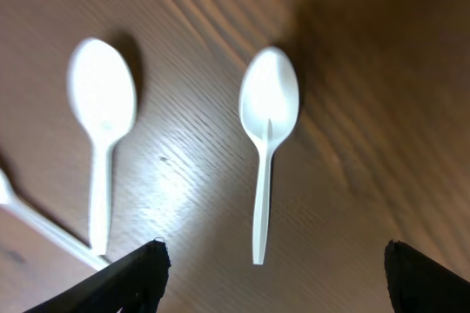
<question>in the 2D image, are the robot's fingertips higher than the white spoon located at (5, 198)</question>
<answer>No.</answer>
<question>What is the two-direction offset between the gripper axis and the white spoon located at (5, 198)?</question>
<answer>Left by 7.7 in and down by 1.8 in.</answer>
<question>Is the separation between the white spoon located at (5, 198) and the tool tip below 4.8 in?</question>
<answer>No.</answer>
